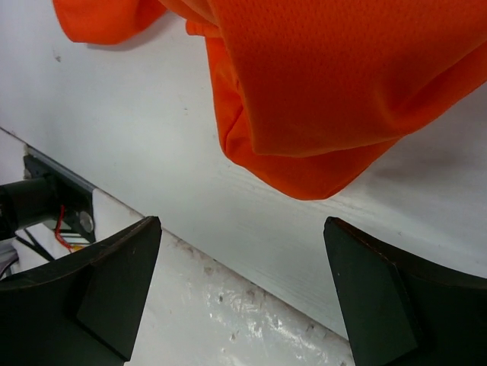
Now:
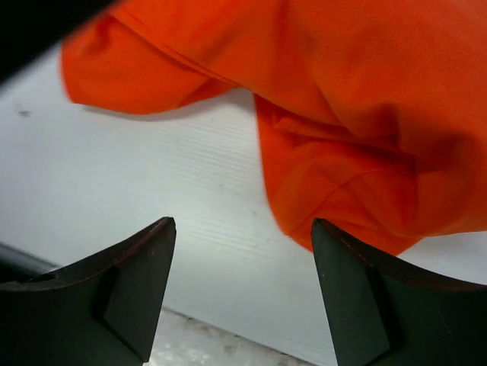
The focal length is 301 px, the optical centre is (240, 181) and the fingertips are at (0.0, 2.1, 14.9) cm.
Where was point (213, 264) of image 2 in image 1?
[189, 190]
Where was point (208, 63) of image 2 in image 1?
out of view
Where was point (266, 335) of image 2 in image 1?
[236, 263]
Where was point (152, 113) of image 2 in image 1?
[123, 41]
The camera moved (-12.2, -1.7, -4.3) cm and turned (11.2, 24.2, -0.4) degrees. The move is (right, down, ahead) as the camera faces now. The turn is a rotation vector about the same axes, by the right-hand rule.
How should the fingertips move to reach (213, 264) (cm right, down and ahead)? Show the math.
In image 1: (189, 190)
Lens distortion: small
With the camera's turn undone = (189, 190) rotated by (-11.2, -24.2, 0.4) degrees = (34, 258)
Shift in x = 34 − 213 = -179 px
Pixels from centre = 34 − 240 = -206 px
Depth = (focal length × move right − pixels from centre × move ahead) ÷ shift = (301 × (-12.2) − (-206) × (-4.3)) ÷ (-179) = (-3672.2 − 885.8) ÷ (-179) = -4558 ÷ (-179) = 25.5 cm
Right of the camera = (x − centre x) × depth ÷ focal length = (213 − 240) × 25.5 ÷ 301 = -2.3 cm
Down from the camera = (y − centre y) × depth ÷ focal length = (264 − 181) × 25.5 ÷ 301 = 7.0 cm
From the fingertips = (right, down, depth) − fingertips = (-2.3, 7.0, 25.5) − (0.0, 2.1, 14.9) = (-2.3, 4.9, 10.6) cm
Between the fingers? no
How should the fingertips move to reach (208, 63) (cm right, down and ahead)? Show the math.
In image 1: out of view, so can't triangulate
Depth ≈ 19.7 cm
Right of the camera = (x − centre x) × depth ÷ focal length = (208 − 240) × 19.7 ÷ 301 = -2.1 cm
Down from the camera = (y − centre y) × depth ÷ focal length = (63 − 181) × 19.7 ÷ 301 = -7.7 cm
From the fingertips = (right, down, depth) − fingertips = (-2.1, -7.7, 19.7) − (0.0, 2.1, 14.9) = (-2.1, -9.8, 4.8) cm
Between the fingers? no
